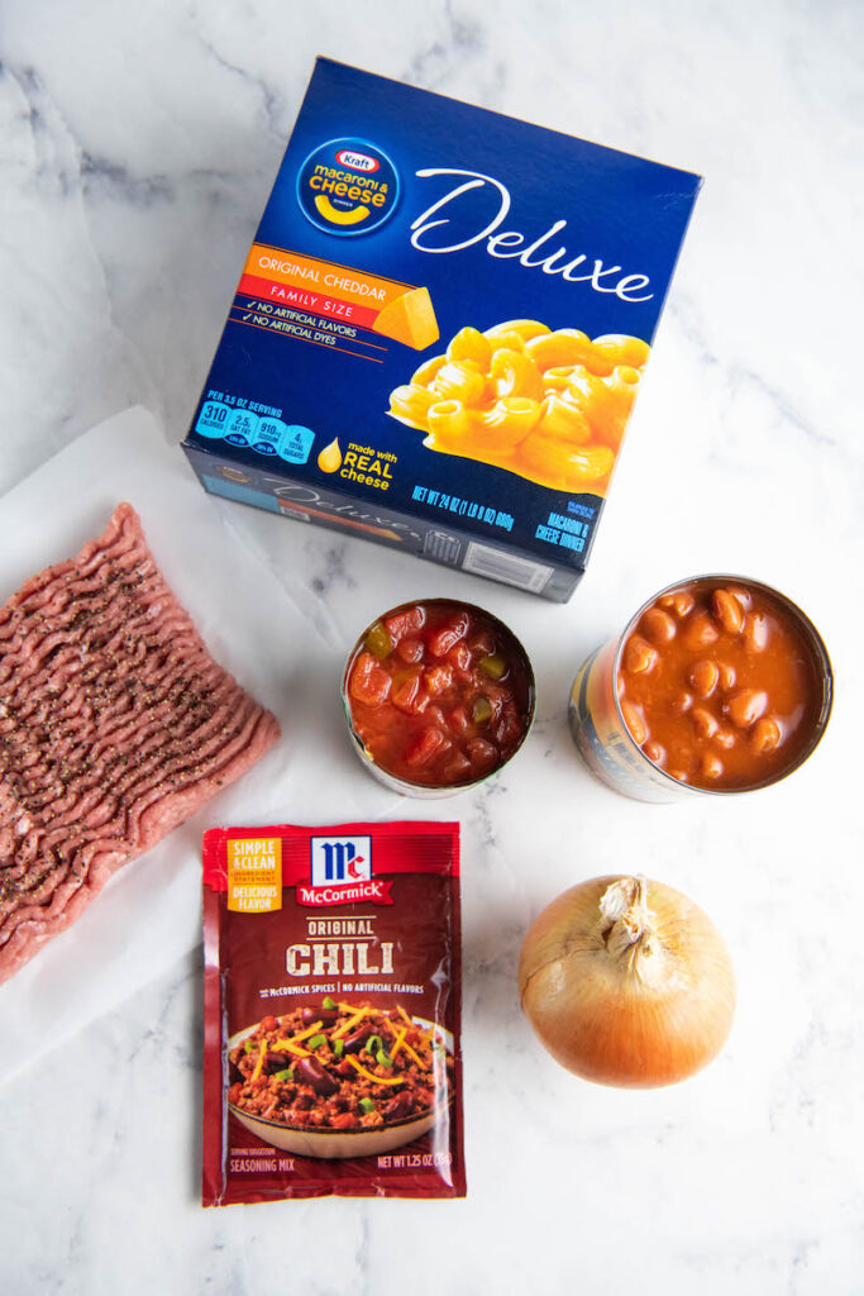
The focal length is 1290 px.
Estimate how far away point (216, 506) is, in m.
0.527
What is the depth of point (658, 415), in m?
0.550
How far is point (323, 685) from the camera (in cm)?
52.0
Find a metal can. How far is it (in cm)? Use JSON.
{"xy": [621, 743], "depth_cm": 45.1}
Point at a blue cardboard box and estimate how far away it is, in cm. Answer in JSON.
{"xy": [440, 330], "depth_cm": 47.4}
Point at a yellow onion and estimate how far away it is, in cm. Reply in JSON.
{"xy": [628, 982], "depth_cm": 44.4}
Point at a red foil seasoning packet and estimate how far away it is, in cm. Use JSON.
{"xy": [332, 1013], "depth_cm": 49.5}
